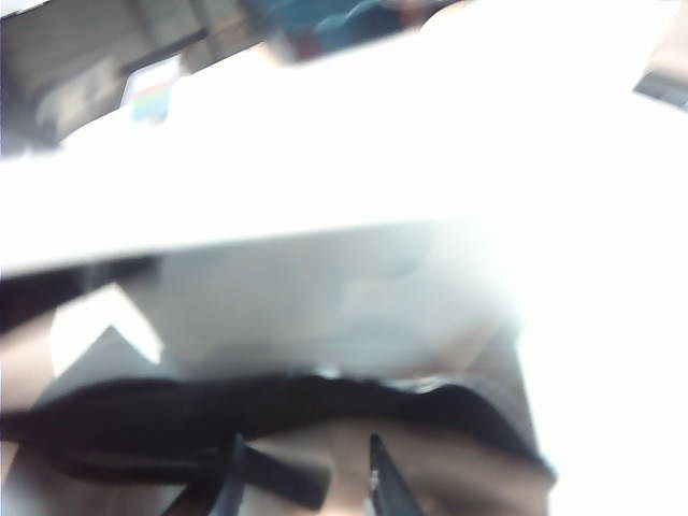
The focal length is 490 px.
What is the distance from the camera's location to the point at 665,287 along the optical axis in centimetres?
32.1

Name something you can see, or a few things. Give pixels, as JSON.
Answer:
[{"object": "mask", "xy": [269, 414]}]

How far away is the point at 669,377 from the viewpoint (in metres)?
0.280

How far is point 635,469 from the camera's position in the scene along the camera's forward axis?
0.253 m

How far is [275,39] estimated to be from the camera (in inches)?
26.18

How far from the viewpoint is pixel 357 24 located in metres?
0.572

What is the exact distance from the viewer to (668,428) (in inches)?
10.33
